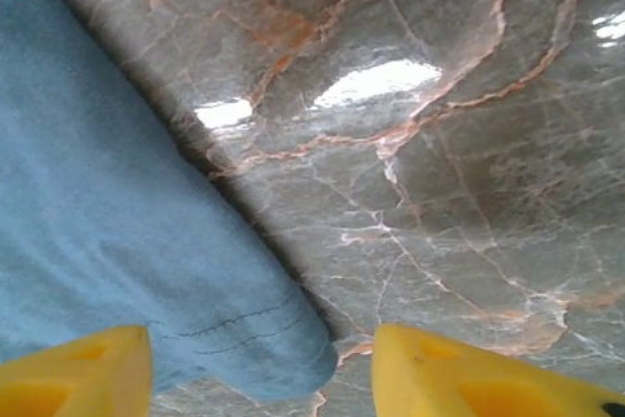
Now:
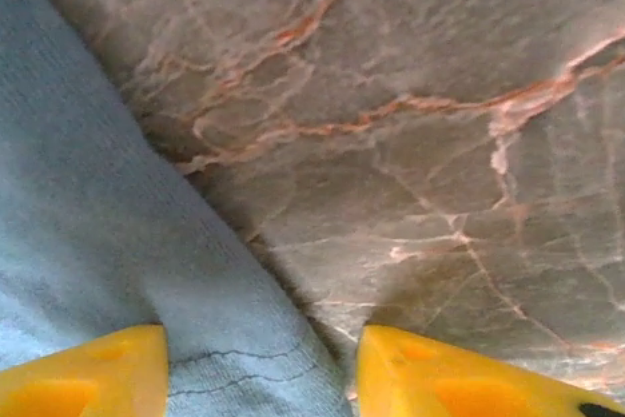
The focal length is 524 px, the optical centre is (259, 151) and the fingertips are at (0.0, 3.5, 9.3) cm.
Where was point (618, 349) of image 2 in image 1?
[525, 318]
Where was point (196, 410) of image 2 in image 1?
[219, 364]
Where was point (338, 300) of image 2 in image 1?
[316, 273]
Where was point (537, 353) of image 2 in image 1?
[467, 321]
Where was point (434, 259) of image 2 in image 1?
[371, 243]
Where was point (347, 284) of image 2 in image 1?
[319, 260]
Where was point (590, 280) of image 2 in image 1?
[482, 260]
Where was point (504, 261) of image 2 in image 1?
[417, 245]
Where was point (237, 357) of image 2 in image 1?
[244, 321]
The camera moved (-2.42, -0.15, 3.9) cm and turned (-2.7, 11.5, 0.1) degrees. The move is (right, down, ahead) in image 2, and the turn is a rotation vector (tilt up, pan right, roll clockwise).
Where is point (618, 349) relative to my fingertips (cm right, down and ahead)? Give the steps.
In image 1: (525, 318)
Lens distortion: small
Without the rotation = (525, 318) rotated by (2.7, -11.5, -0.1) degrees = (401, 279)
Parallax in x = 401 - 618 = -217 px
Pixels from centre = 401 - 259 = 142 px
Depth = (focal length * move right - pixels from centre * move ahead) / parallax = (524 * (-2.42) - 142 * 3.9) / (-217) = (-1268.08 - 553.8) / (-217) = -1821.88 / (-217) = 8.4 cm
Right of the camera = (x - centre x) * depth / focal length = (618 - 259) * 8.4 / 524 = 5.8 cm
Down from the camera = (y - centre y) * depth / focal length = (349 - 151) * 8.4 / 524 = 3.2 cm
Offset = (right, down, depth) - fingertips = (5.8, 3.2, 8.4) - (0.0, 3.5, 9.3) = (5.8, -0.3, -0.9) cm
Between the fingers? no
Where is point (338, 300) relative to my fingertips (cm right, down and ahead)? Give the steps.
In image 1: (316, 273)
Lens distortion: small
Without the rotation = (316, 273) rotated by (2.7, -11.5, -0.1) degrees = (211, 247)
Parallax in x = 211 - 338 = -127 px
Pixels from centre = 211 - 259 = -48 px
Depth = (focal length * move right - pixels from centre * move ahead) / parallax = (524 * (-2.42) - (-48) * 3.9) / (-127) = (-1268.08 - (-187.2)) / (-127) = -1080.88 / (-127) = 8.5 cm
Right of the camera = (x - centre x) * depth / focal length = (338 - 259) * 8.5 / 524 = 1.3 cm
Down from the camera = (y - centre y) * depth / focal length = (300 - 151) * 8.5 / 524 = 2.4 cm
Offset = (right, down, depth) - fingertips = (1.3, 2.4, 8.5) - (0.0, 3.5, 9.3) = (1.3, -1.1, -0.8) cm
Between the fingers? maybe
